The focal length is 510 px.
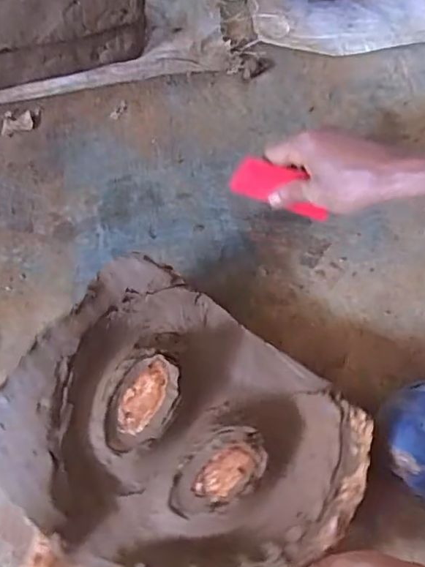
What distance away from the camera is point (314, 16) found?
68.4cm

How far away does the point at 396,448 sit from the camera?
434 mm

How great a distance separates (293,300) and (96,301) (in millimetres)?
205

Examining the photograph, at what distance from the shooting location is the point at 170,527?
40.8 centimetres

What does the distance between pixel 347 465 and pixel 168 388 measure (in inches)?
6.32

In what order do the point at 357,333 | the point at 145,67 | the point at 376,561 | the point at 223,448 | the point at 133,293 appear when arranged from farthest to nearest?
the point at 145,67 → the point at 357,333 → the point at 133,293 → the point at 223,448 → the point at 376,561

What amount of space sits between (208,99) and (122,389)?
1.249 ft

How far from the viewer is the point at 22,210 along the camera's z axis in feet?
1.85

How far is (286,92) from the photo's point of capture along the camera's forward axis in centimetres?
63.9

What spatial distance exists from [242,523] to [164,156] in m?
0.40

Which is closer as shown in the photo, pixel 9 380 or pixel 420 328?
pixel 9 380

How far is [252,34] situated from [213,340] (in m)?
0.43

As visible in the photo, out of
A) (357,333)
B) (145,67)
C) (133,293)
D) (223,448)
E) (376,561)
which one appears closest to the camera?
(376,561)

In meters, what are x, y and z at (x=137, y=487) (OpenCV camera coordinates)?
(-0.062, 0.171, 0.428)

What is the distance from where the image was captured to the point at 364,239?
0.57 metres

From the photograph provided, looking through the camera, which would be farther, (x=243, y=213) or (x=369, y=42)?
(x=369, y=42)

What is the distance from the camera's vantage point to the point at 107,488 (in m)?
0.42

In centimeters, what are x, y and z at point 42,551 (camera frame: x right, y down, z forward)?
(-13.2, 20.7, 39.6)

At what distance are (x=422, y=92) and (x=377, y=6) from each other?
147 millimetres

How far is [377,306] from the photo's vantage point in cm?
53.7

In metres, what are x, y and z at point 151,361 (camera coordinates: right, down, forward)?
(-0.053, 0.067, 0.441)

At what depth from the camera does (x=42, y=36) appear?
549 millimetres

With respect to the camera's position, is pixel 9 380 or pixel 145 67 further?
pixel 145 67
